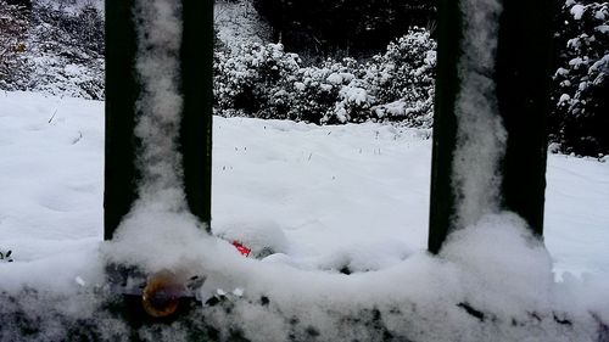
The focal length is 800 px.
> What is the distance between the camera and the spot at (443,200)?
Approx. 42.9 centimetres
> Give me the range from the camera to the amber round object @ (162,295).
Approx. 42.5 centimetres
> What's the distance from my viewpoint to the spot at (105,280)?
Approx. 42.8 centimetres
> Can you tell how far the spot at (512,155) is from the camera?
Approx. 42.6 centimetres
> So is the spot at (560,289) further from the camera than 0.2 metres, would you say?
Yes
